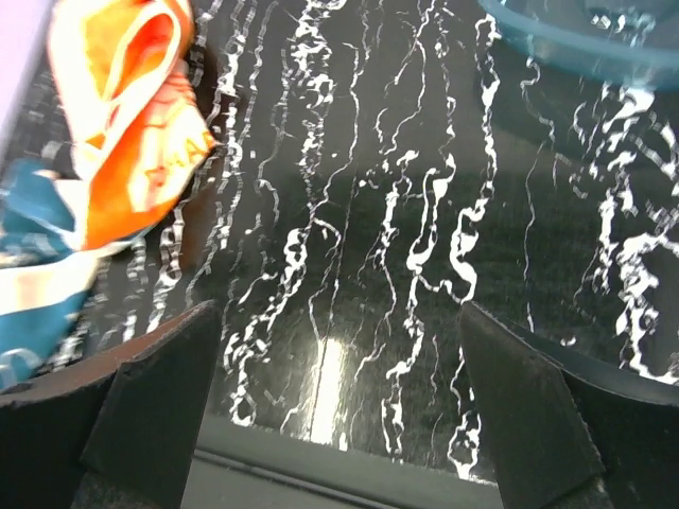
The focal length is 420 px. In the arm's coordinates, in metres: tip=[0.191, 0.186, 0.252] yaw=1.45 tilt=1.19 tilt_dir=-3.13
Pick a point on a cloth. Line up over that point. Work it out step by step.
Cloth: pixel (140, 135)
Spot straight below the gripper: (433, 354)
Gap right in the picture ≈ -0.302 m
Gap up in the picture ≈ 0.250 m
Picture right, in the arm's axes = (cos(yaw), sin(yaw)) = (cos(1.45), sin(1.45)) = (0.121, 0.993)
Picture up, in the arm's axes = (-sin(yaw), cos(yaw)) = (-0.993, 0.121)
Move = gap right * picture right + gap up * picture up = -0.302 * (0.121, 0.993) + 0.250 * (-0.993, 0.121) = (-0.285, -0.270) m
Target = tip + move = (0.191, 0.186) + (-0.285, -0.270) = (-0.094, -0.084) m
Length of the move = sqrt((-0.285)^2 + (-0.270)^2) = 0.393 m
Lined up already (within 0.02 m)? 0.393 >= 0.02, so no
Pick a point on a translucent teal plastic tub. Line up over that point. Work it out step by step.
Translucent teal plastic tub: pixel (592, 42)
Spot straight below the gripper: (433, 354)
Gap right in the picture ≈ 0.154 m
Gap up in the picture ≈ 0.239 m
Picture right, in the arm's axes = (cos(yaw), sin(yaw)) = (cos(1.45), sin(1.45)) = (0.121, 0.993)
Picture up, in the arm's axes = (-sin(yaw), cos(yaw)) = (-0.993, 0.121)
Move = gap right * picture right + gap up * picture up = 0.154 * (0.121, 0.993) + 0.239 * (-0.993, 0.121) = (-0.219, 0.182) m
Target = tip + move = (0.191, 0.186) + (-0.219, 0.182) = (-0.028, 0.368) m
Length of the move = sqrt((-0.219)^2 + 0.182^2) = 0.285 m
Lined up already (within 0.02 m)? 0.285 >= 0.02, so no
